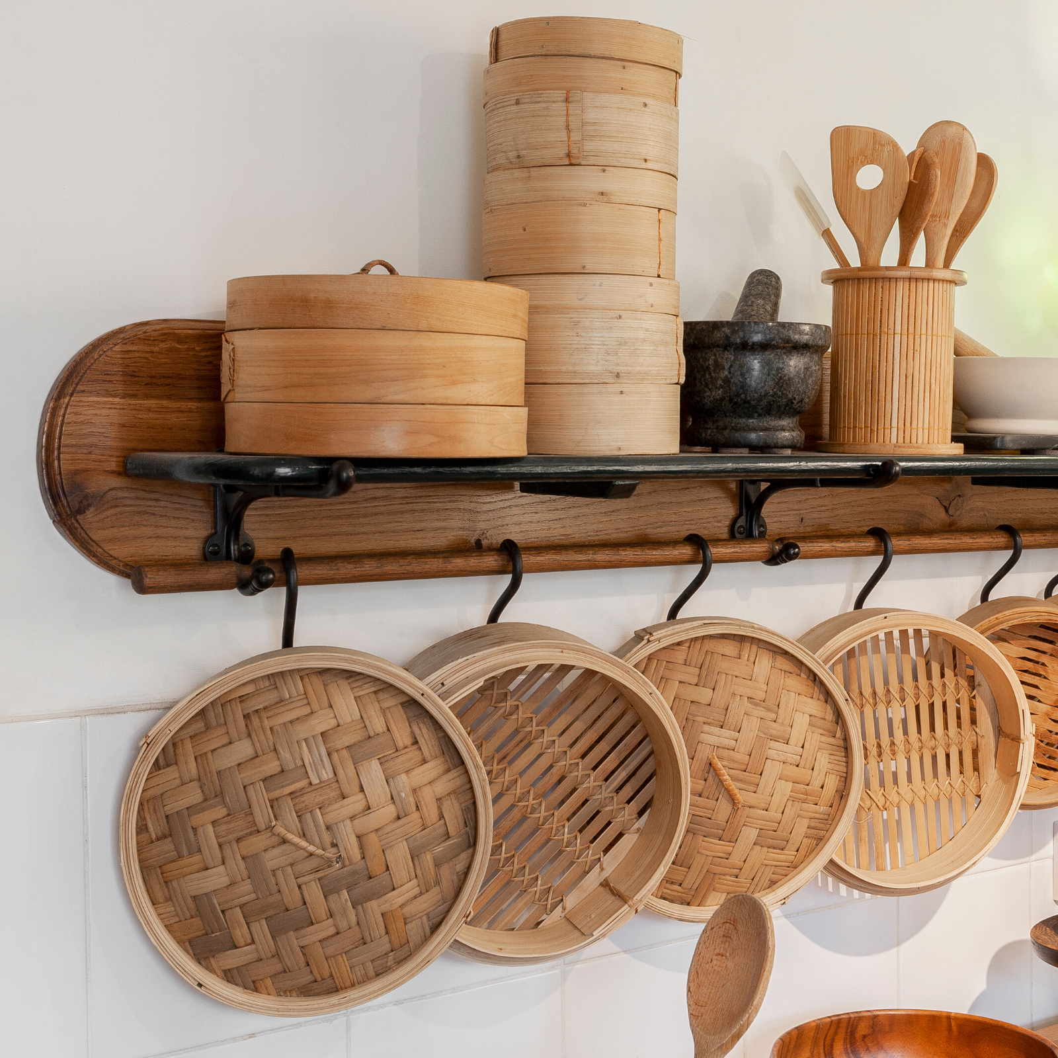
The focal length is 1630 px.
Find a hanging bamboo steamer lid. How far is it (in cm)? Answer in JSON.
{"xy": [304, 830], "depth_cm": 130.4}
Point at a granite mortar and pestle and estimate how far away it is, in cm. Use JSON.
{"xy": [751, 373], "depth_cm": 136.9}
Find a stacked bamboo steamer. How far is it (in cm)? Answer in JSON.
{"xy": [588, 225], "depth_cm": 127.5}
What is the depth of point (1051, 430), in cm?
149.7
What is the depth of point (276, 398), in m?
1.17
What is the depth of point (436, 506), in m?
1.40
